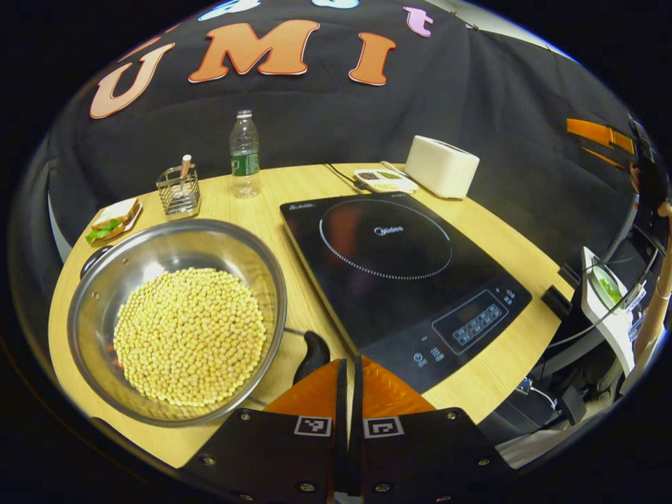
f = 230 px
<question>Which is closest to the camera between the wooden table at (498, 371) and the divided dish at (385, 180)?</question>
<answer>The wooden table is the nearer one.</answer>
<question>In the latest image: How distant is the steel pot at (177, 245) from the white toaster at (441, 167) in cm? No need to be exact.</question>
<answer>Roughly 60 centimeters in a straight line.</answer>
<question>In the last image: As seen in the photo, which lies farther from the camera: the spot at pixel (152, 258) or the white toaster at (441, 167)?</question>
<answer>The white toaster at (441, 167) is more distant.</answer>
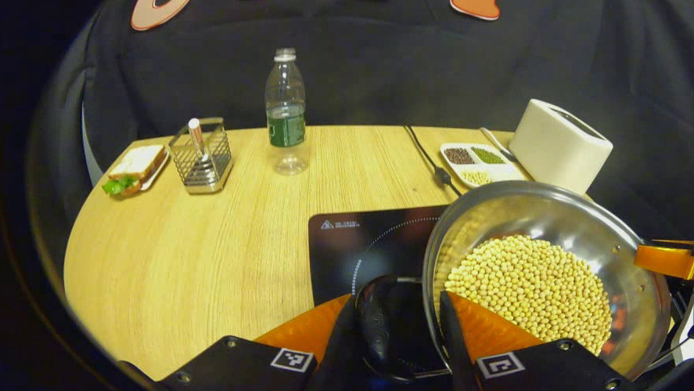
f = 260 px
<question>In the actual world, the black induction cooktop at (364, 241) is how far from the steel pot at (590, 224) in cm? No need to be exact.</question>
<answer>Looks like 25 centimeters.</answer>
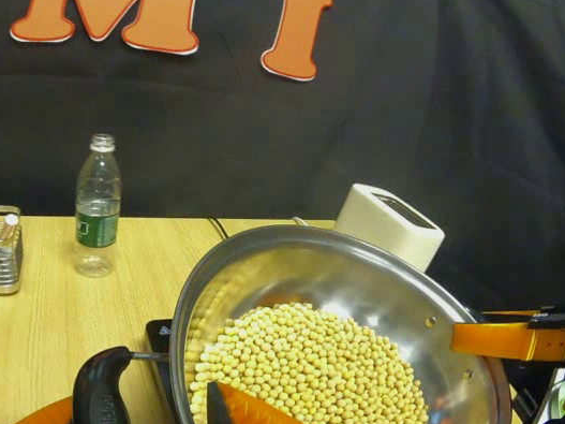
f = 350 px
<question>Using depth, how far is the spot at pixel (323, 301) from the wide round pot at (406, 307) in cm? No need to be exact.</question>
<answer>approx 8 centimeters</answer>
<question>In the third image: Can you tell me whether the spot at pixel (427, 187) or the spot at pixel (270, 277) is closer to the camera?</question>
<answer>The spot at pixel (270, 277), it seems.</answer>
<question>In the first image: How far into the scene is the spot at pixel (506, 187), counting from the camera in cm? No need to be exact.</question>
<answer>Looks like 72 centimeters.</answer>
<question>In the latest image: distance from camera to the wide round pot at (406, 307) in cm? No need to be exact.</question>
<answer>Roughly 30 centimeters.</answer>
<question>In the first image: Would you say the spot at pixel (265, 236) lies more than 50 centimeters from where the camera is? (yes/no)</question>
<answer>no</answer>
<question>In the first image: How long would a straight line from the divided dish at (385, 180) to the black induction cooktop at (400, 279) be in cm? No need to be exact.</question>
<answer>I get 40 centimeters.</answer>
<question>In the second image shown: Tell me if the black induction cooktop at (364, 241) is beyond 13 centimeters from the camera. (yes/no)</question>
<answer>yes</answer>
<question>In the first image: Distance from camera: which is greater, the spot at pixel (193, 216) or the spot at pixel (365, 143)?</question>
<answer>The spot at pixel (365, 143) is the farther one.</answer>
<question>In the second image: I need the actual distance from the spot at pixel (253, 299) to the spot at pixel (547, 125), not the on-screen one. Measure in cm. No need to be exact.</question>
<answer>That's roughly 58 centimeters.</answer>
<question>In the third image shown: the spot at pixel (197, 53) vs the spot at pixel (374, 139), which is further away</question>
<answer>The spot at pixel (374, 139) is further.</answer>
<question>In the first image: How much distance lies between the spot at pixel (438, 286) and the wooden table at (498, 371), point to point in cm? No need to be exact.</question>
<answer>I'd say 16 centimeters.</answer>
